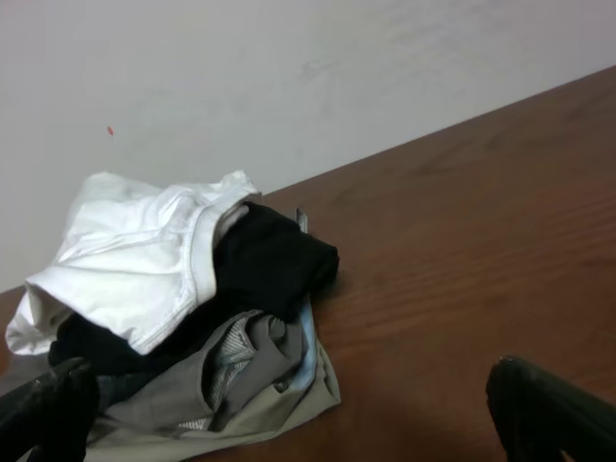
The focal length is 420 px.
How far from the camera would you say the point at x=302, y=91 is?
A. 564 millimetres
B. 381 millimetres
A

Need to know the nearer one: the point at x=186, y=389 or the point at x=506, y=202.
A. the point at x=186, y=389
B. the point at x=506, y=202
A

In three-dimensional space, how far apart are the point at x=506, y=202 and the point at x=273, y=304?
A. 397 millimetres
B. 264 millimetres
B

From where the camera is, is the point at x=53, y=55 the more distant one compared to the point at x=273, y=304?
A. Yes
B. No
A

